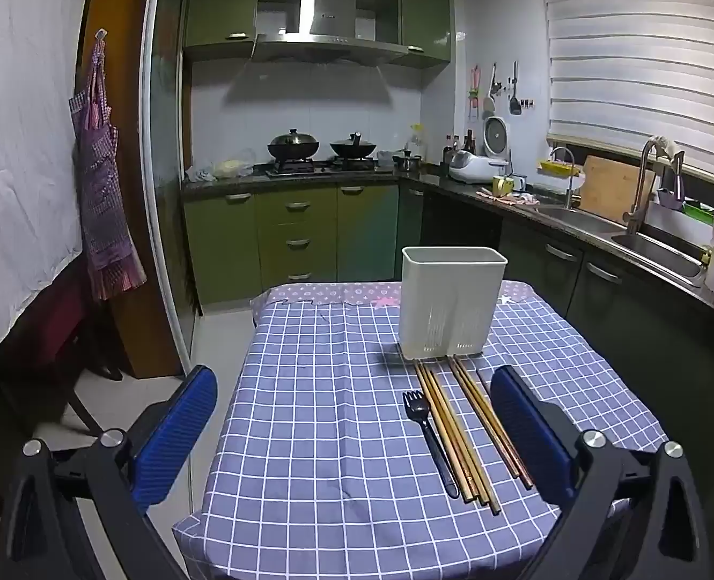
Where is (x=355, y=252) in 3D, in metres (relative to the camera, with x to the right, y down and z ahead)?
(-0.007, -0.242, 2.104)

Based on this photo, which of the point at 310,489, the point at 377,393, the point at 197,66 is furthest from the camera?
the point at 197,66

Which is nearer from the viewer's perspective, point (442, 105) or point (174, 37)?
point (174, 37)

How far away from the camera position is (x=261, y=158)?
2.106 metres

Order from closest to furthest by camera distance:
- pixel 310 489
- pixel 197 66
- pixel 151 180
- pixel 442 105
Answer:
pixel 310 489, pixel 151 180, pixel 197 66, pixel 442 105

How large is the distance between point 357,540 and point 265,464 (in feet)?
0.431

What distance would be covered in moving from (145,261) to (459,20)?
98.72 inches

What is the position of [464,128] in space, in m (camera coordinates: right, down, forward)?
(0.769, -1.136, 2.047)

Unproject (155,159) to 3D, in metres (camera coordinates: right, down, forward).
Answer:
(-0.855, -0.548, 1.133)

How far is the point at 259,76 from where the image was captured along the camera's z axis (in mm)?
1852

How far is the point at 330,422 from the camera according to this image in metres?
0.380

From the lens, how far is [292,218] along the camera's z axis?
1.854 meters

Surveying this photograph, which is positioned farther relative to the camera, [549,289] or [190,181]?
[190,181]

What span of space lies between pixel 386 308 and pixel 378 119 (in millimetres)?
2135

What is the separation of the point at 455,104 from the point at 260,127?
54.01 inches

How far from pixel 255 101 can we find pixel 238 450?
7.363 ft

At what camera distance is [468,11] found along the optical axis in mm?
1638

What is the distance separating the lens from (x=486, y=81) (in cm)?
174.5

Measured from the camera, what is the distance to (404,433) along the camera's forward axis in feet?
1.197

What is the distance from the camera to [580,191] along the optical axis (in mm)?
1289

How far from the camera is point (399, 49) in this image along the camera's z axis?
1670 millimetres

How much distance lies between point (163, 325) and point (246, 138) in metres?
1.413
